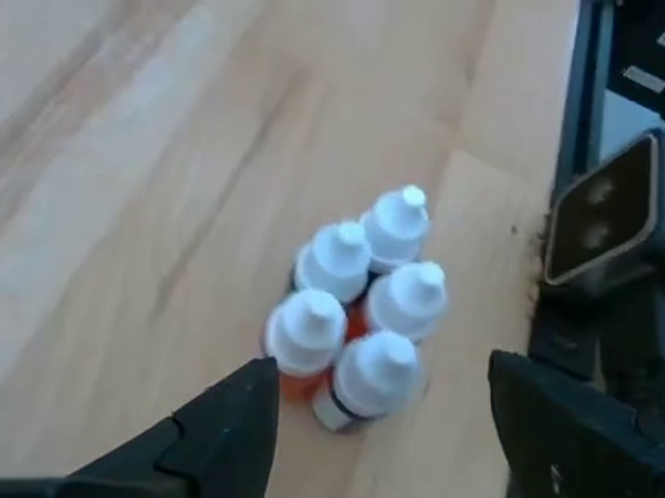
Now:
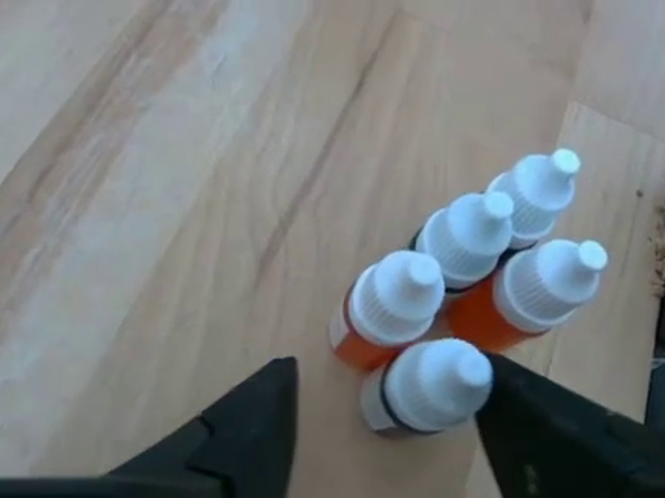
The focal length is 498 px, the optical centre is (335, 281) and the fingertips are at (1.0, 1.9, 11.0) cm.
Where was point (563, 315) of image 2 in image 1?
[420, 330]
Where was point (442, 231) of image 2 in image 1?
[310, 257]
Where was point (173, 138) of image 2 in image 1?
[84, 177]
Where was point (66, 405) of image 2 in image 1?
out of view
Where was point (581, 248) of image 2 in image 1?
[423, 269]
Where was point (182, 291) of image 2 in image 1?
[85, 316]
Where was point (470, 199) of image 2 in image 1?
[330, 229]
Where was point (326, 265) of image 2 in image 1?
[224, 291]
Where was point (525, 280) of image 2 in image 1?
[384, 299]
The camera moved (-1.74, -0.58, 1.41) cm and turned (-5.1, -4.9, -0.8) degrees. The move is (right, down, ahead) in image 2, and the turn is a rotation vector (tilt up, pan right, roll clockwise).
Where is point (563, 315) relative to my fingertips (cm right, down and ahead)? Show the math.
In image 1: (420, 330)
Lens distortion: small
With the camera's turn undone = (420, 330) rotated by (5.1, 4.9, 0.8) degrees = (464, 287)
Disparity in x = 464 − 563 = -99 px
Pixels from centre = 464 − 335 = 129 px
Depth = (focal length × move right − pixels from centre × move ahead) / disparity = (498 × (-1.74) − 129 × 1.41) / (-99) = (-866.52 − 181.89) / (-99) = -1048.41 / (-99) = 10.6 cm
Right of the camera = (x − centre x) × depth / focal length = (563 − 335) × 10.6 / 498 = 4.9 cm
Down from the camera = (y − centre y) × depth / focal length = (315 − 281) × 10.6 / 498 = 0.7 cm
Offset = (right, down, depth) − fingertips = (4.9, 0.7, 10.6) − (1.0, 1.9, 11.0) = (3.9, -1.2, -0.4) cm
Would the fingertips close on that exact spot? maybe
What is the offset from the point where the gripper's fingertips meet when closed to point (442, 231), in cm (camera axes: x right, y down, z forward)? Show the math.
In image 1: (310, 257)
Lens distortion: small
With the camera's turn undone = (310, 257) rotated by (5.1, 4.9, 0.8) degrees = (353, 212)
Disparity in x = 353 − 442 = -89 px
Pixels from centre = 353 − 335 = 18 px
Depth = (focal length × move right − pixels from centre × move ahead) / disparity = (498 × (-1.74) − 18 × 1.41) / (-89) = (-866.52 − 25.38) / (-89) = -891.9 / (-89) = 10.0 cm
Right of the camera = (x − centre x) × depth / focal length = (442 − 335) × 10.0 / 498 = 2.1 cm
Down from the camera = (y − centre y) × depth / focal length = (231 − 281) × 10.0 / 498 = -1.0 cm
Offset = (right, down, depth) − fingertips = (2.1, -1.0, 10.0) − (1.0, 1.9, 11.0) = (1.1, -2.9, -1.0) cm
Would the fingertips close on that exact spot? no
